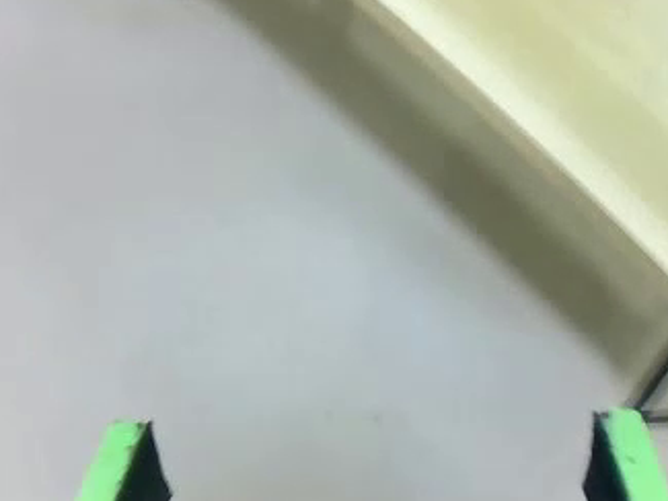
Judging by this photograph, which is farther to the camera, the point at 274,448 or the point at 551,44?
the point at 274,448

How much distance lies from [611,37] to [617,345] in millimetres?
209

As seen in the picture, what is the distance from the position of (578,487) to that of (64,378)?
0.303 metres

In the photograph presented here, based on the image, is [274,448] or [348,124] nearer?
[274,448]

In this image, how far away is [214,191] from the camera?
425 millimetres

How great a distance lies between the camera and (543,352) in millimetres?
421

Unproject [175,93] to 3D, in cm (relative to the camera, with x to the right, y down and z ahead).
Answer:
(-9.5, -9.4, 43.5)

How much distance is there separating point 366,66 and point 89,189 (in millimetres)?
182

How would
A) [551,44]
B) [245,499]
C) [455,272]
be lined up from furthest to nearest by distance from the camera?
[455,272] → [245,499] → [551,44]

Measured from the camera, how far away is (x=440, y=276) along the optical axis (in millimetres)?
425

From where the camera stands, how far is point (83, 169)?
421mm

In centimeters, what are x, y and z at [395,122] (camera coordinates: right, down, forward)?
(3.7, -7.7, 44.1)

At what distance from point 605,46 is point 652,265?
0.092m

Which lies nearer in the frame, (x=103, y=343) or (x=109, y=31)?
(x=103, y=343)

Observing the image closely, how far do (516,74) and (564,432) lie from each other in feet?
0.749

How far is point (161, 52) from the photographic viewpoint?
17.29 inches

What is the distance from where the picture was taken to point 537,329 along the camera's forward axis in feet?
1.391

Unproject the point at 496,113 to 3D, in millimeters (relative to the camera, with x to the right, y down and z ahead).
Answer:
(63, -53, 282)

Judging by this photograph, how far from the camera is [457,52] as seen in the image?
11.07 inches

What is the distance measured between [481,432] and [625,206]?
0.184 m

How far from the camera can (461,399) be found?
1.354 ft

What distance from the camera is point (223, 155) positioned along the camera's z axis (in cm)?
42.9

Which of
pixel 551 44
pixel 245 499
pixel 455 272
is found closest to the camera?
pixel 551 44
